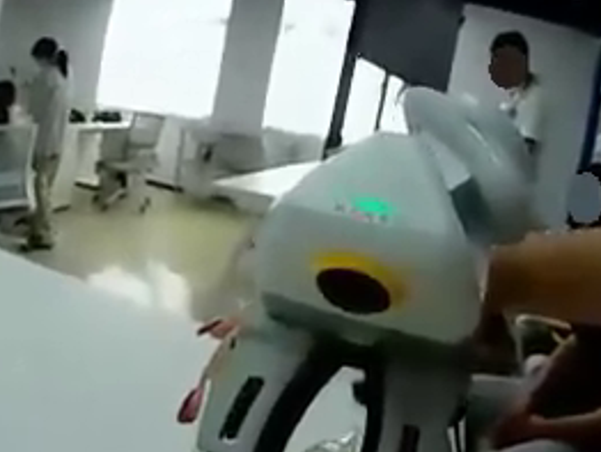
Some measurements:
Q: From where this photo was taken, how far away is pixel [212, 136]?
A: About 4.98 meters
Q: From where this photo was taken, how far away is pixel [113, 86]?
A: About 5.37 meters
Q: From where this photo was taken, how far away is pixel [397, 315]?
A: About 0.14 meters
